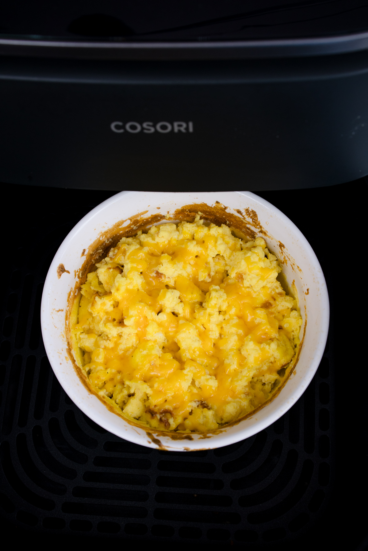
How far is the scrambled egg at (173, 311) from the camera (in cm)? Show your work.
Edge pixels: (73, 323), (301, 323)
Real span ≈ 13.9 cm
Span in pixels = 301 − 73 = 228 px
Focal length ≈ 680 px
Depth = focal length × real span ÷ span in pixels = 680 × 13.9 ÷ 228 = 41.5 cm
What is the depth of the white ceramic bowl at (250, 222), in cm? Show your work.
Edge pixels: (40, 321), (328, 321)
Real span ≈ 17.3 cm
Span in pixels = 328 − 40 = 288 px
Depth = focal length × real span ÷ span in pixels = 680 × 17.3 ÷ 288 = 40.8 cm
